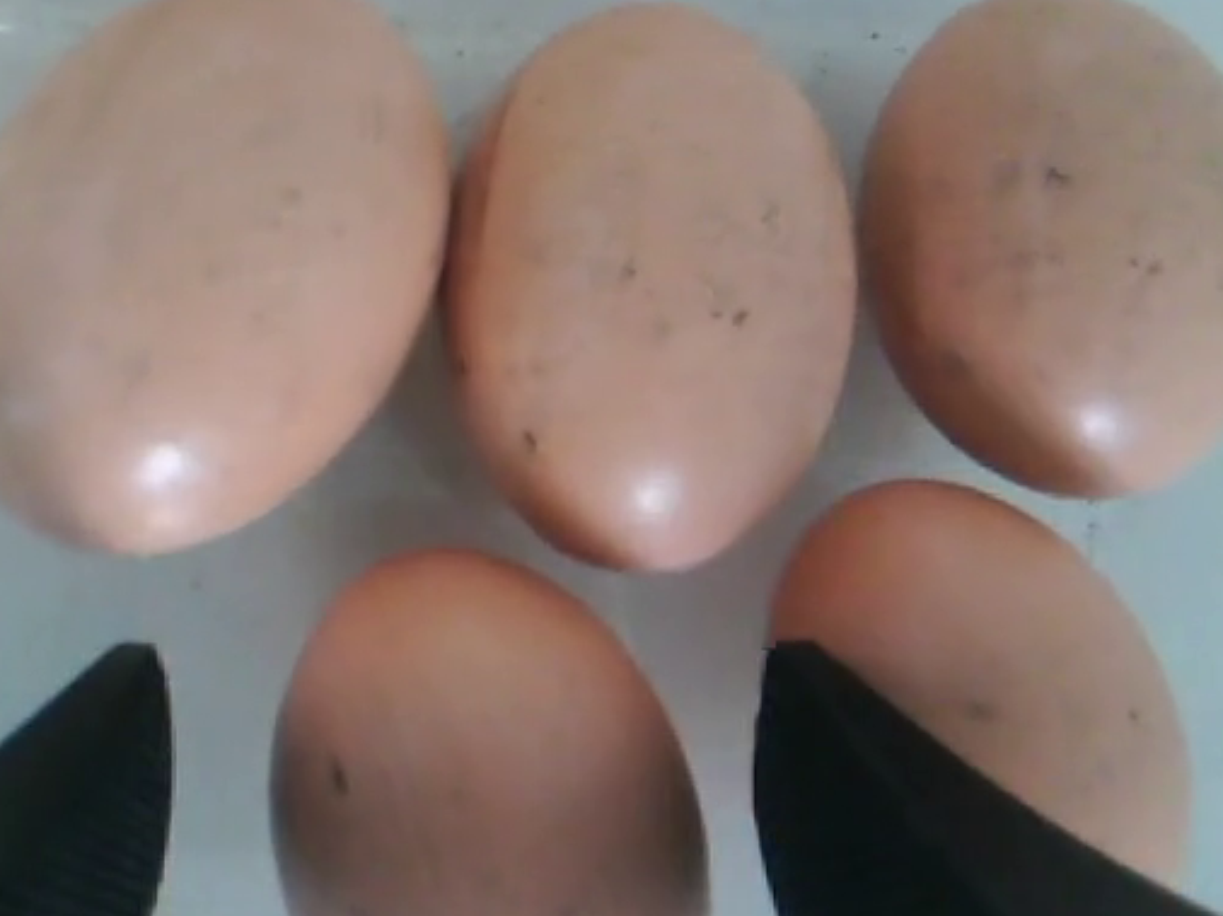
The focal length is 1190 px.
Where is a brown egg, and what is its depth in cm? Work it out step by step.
Position in the image: (489, 818)
Edges: (271, 793), (694, 793)
Size in the image = 694 − 271 = 423 px
Physical size ≈ 3.9 cm
Depth = focal length × physical size ÷ size in the image = 1190 × 3.9 ÷ 423 = 11.0 cm
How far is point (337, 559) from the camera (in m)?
0.144
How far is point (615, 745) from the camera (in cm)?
10.7
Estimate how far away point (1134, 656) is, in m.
0.123
